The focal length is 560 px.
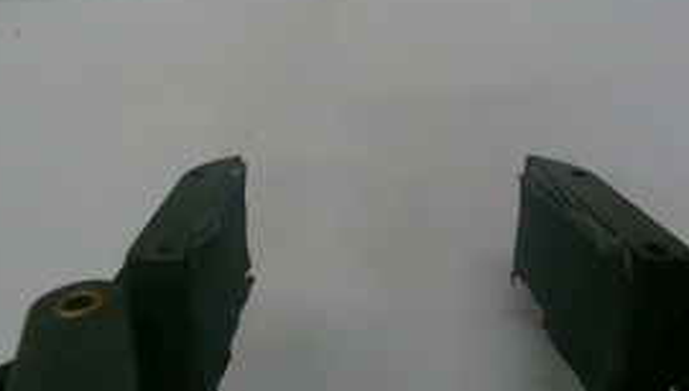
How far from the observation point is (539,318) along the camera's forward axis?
0.12 m

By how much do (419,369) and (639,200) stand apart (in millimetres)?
61

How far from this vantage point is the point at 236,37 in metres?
0.18

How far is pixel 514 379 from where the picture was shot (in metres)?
0.11

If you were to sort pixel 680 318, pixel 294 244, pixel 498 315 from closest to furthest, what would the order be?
pixel 680 318, pixel 498 315, pixel 294 244

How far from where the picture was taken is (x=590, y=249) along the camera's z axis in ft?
0.24

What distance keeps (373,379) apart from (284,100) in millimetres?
85

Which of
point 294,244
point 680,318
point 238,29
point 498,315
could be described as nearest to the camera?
point 680,318

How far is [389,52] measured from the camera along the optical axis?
16.4 cm

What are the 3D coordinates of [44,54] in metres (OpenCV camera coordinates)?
(-0.116, -0.054, 0.209)

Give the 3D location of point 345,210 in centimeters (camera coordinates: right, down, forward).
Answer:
(0.0, 0.4, 14.0)

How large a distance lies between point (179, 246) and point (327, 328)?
0.199 ft

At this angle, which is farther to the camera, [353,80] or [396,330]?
[353,80]

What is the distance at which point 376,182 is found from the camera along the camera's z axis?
14.2cm

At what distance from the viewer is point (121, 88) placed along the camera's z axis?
0.19 m

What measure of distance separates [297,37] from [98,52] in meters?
0.08

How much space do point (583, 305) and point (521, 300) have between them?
0.04 meters

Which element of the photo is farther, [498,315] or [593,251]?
[498,315]

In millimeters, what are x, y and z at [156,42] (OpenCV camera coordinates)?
(-67, -55, 195)

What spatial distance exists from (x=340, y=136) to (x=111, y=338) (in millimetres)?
99

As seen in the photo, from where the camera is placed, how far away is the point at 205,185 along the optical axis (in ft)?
0.30

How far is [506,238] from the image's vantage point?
12.6 cm

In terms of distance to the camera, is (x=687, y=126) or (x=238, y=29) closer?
(x=687, y=126)
